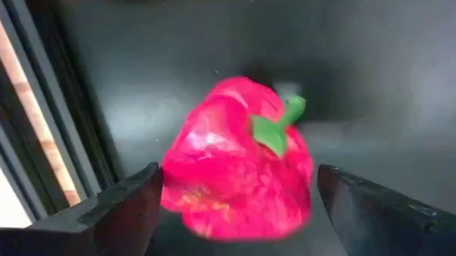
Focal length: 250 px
**Question:** Can you tell me the distance from the gripper's fingers to the red bell pepper at <235, 162>, in mm?
**Answer:** 14 mm

